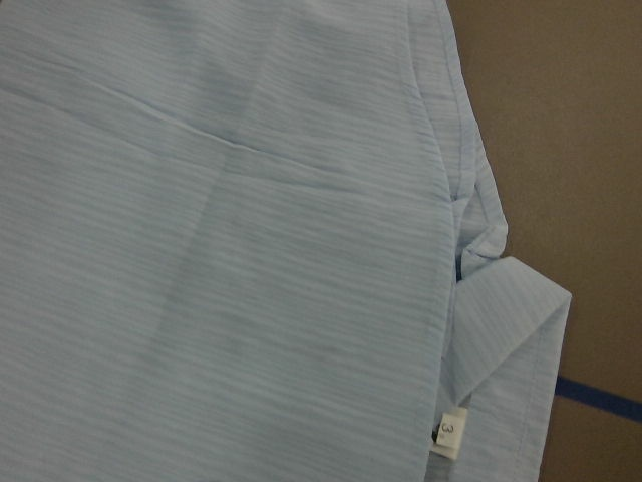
Question: Camera distance of the point at column 30, row 191?
Answer: 0.27 m

Question: What's the length of the vector from the point at column 30, row 191 to the point at column 158, row 321?
Answer: 0.11 m

Question: What's the depth to the point at column 335, row 240?
Answer: 0.26 m

